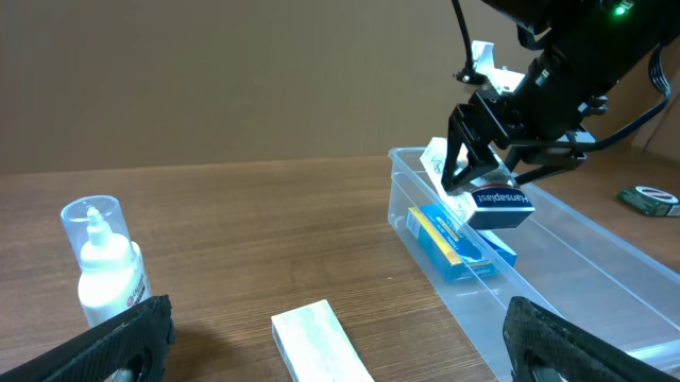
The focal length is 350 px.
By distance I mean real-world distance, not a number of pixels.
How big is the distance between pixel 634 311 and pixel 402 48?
475mm

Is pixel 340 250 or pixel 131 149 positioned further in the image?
pixel 131 149

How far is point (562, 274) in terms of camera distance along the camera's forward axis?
0.346 meters

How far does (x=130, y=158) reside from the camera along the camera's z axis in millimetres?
537

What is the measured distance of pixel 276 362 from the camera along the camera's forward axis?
0.274 meters

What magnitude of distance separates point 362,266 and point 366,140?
1.054ft

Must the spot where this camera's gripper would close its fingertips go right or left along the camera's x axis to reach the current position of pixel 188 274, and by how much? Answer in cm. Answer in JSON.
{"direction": "left", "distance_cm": 15.5}

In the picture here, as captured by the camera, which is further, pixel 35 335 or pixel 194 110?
pixel 194 110

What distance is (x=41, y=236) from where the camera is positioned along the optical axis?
1.261 feet

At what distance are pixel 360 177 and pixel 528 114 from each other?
1.077 ft

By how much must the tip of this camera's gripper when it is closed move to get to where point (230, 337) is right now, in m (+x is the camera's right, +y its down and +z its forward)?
(-0.093, 0.090, 0.195)

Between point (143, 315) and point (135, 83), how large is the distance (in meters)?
0.509

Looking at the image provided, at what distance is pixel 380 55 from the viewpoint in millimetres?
576

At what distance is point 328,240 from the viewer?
1.390 ft

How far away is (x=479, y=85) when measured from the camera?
0.347m

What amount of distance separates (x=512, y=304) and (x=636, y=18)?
230 mm

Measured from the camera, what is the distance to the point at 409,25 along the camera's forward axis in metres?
0.566

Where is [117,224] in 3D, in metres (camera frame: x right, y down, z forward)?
(-0.140, 0.020, 0.214)

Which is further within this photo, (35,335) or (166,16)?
(166,16)

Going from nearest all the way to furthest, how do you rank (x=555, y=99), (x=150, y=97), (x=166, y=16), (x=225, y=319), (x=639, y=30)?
(x=639, y=30) < (x=555, y=99) < (x=225, y=319) < (x=166, y=16) < (x=150, y=97)

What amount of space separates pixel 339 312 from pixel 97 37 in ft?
1.527

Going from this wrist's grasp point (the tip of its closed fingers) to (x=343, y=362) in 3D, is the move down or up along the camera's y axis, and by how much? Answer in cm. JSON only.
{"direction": "down", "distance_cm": 9.2}

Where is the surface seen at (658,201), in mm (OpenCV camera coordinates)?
(504, 14, 542)

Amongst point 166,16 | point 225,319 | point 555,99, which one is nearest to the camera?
point 555,99

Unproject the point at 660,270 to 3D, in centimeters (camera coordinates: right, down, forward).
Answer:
(24.3, 5.9, 26.0)

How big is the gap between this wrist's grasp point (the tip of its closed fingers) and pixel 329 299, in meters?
0.254

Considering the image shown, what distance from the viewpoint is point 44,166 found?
1.658 ft
